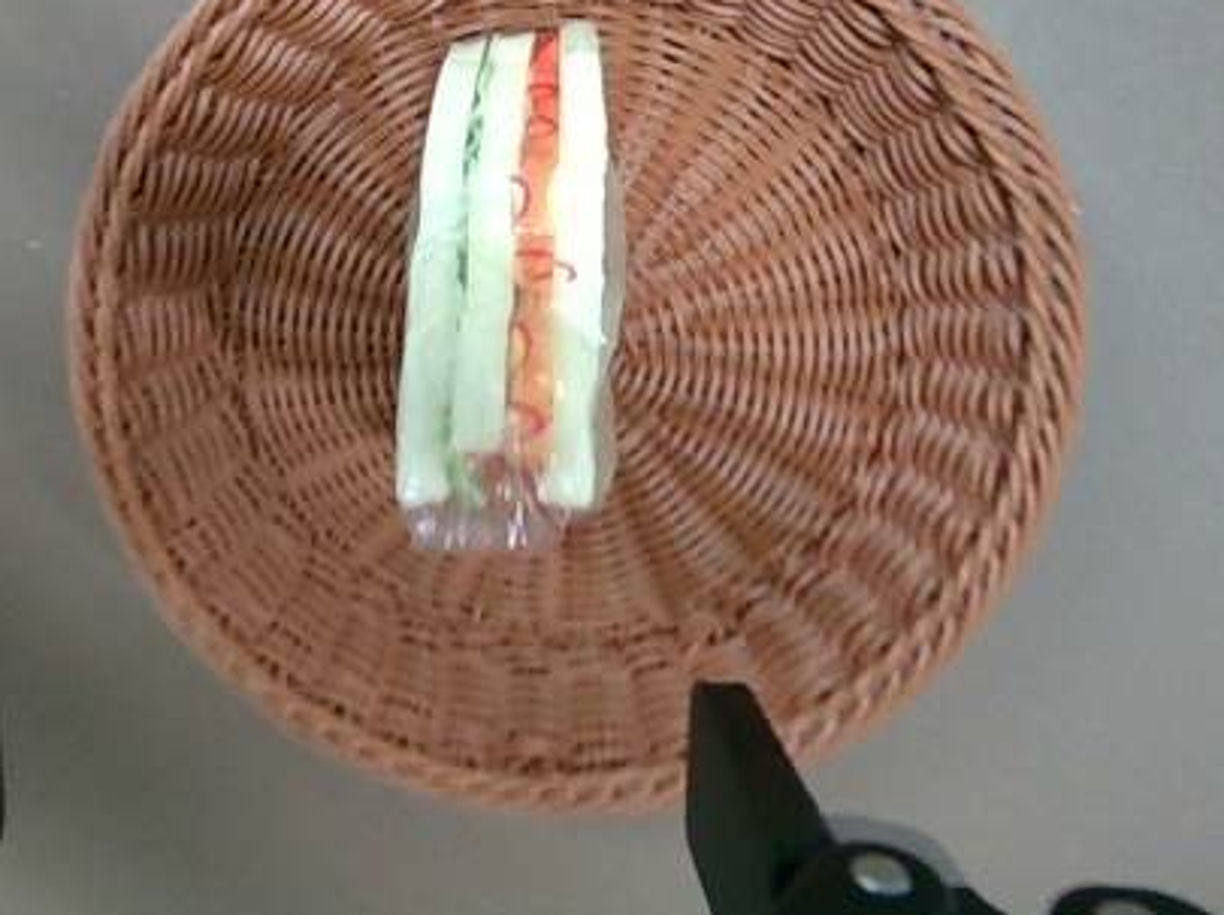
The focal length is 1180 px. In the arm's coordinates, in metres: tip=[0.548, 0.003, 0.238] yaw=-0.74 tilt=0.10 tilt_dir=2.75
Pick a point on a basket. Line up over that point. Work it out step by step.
Basket: at (887, 493)
Where the gripper would land: (431, 450)
Gap right in the picture ≈ 0.137 m
Gap up in the picture ≈ -0.047 m
Picture right, in the arm's axes = (cos(yaw), sin(yaw)) = (cos(-0.74), sin(-0.74)) = (0.738, -0.674)
Picture up, in the arm's axes = (-sin(yaw), cos(yaw)) = (0.674, 0.738)
Move = gap right * picture right + gap up * picture up = 0.137 * (0.738, -0.674) + (-0.047) * (0.674, 0.738) = (0.069, -0.127) m
Goal = tip + move = (0.548, 0.003) + (0.069, -0.127) = (0.617, -0.124) m
Distance to move = sqrt(0.069^2 + (-0.127)^2) = 0.145 m
Lined up before moving (within 0.02 m)? 0.145 >= 0.02, so no
